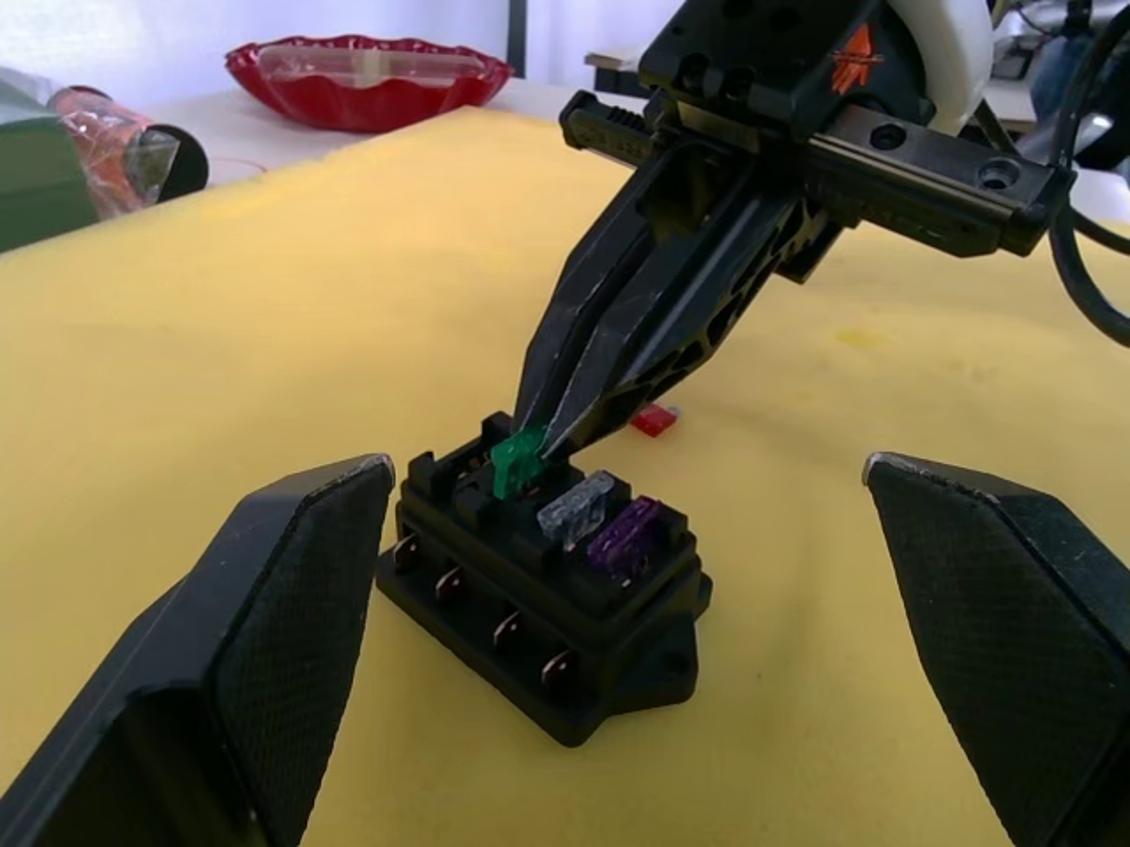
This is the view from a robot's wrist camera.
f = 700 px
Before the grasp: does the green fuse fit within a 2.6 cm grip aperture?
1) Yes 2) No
1
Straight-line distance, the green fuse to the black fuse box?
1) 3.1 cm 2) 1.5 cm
1
